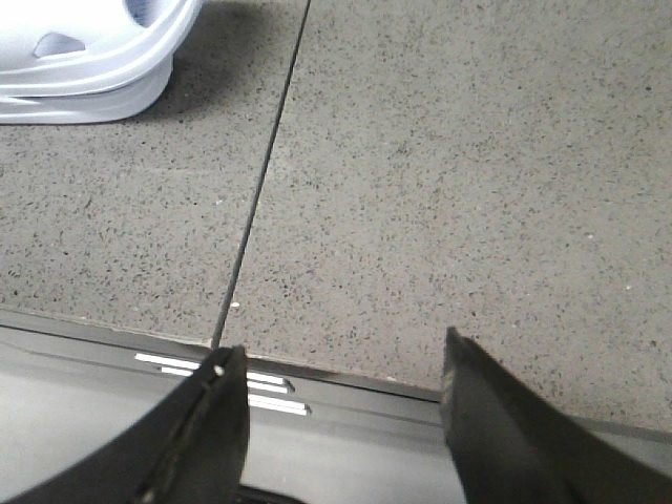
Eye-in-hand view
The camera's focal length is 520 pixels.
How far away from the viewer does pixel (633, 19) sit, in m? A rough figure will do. 0.37
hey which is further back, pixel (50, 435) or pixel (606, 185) pixel (50, 435)
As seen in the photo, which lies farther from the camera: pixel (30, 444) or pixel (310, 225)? pixel (30, 444)
